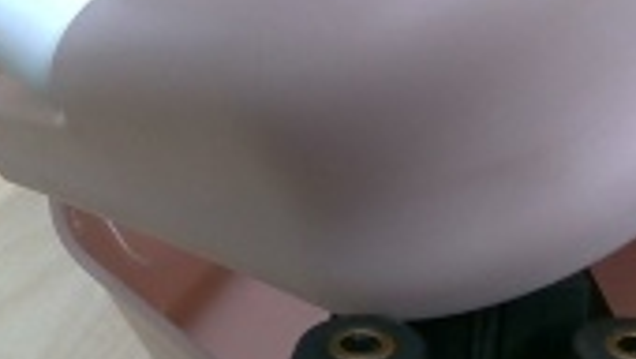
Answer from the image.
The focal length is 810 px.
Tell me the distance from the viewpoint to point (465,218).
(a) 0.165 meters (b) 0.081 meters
b

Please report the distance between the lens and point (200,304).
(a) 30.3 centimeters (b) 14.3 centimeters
a

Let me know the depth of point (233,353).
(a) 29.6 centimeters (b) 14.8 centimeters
a

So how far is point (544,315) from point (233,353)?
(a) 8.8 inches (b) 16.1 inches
a

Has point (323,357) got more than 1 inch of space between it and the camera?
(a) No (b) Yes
b

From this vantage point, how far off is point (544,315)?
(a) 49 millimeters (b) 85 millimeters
b

